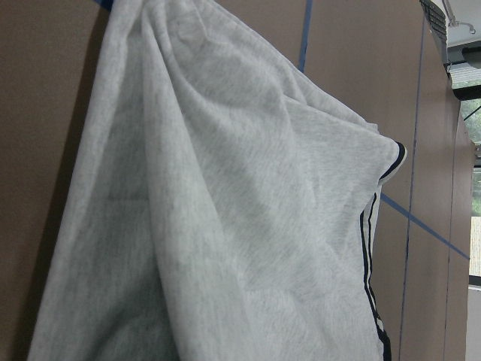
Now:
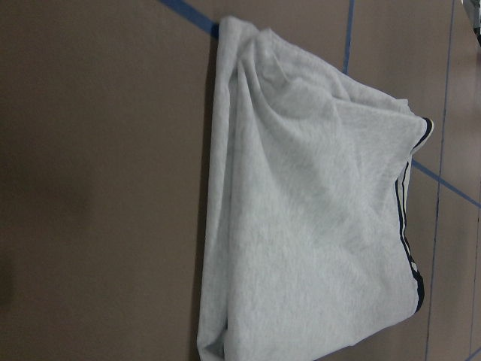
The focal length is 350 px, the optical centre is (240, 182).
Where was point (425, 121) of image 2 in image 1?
[397, 145]
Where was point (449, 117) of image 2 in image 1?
[419, 149]
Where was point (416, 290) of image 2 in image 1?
[382, 355]
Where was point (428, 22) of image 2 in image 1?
[400, 42]
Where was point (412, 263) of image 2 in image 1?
[378, 320]
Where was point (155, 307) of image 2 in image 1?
out of view
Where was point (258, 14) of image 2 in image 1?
out of view
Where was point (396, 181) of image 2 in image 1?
[361, 215]
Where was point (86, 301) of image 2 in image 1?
out of view
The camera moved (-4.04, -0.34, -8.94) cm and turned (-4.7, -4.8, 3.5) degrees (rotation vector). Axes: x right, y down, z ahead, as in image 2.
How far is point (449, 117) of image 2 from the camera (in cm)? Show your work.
In image 1: (419, 149)
Lens distortion: small
With the camera's turn undone = (419, 149) rotated by (4.7, 4.8, -3.5) degrees = (457, 105)
Disparity in y = 105 - 117 = -12 px
Pixels from centre = 105 - 182 = -77 px
Depth = (focal length * move down - pixels from centre * move ahead) / disparity = (350 * (-0.34) - (-77) * (-8.94)) / (-12) = (-119 - 688.38) / (-12) = -807.38 / (-12) = 67.3 cm
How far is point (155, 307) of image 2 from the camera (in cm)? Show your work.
In image 1: out of view, so can't triangulate
Depth ~ 21.7 cm
